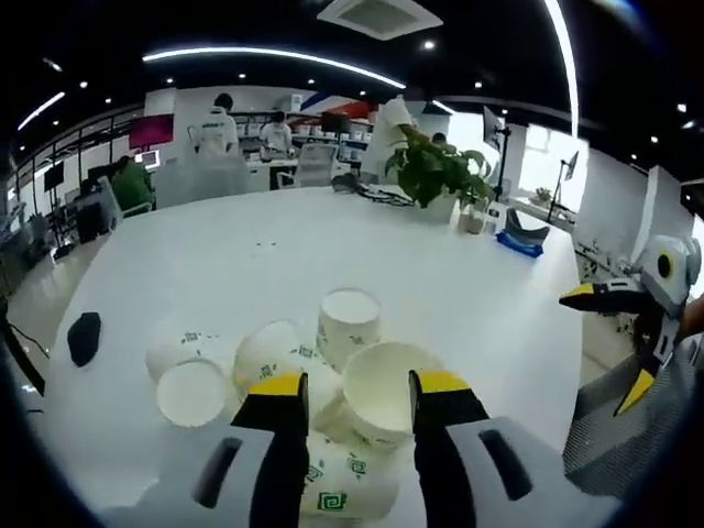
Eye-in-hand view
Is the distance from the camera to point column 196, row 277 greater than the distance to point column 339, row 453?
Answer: Yes.
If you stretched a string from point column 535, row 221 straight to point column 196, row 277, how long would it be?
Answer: About 181.2 cm.
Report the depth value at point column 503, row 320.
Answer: About 31.9 cm.
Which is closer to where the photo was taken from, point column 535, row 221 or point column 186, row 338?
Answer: Point column 186, row 338.
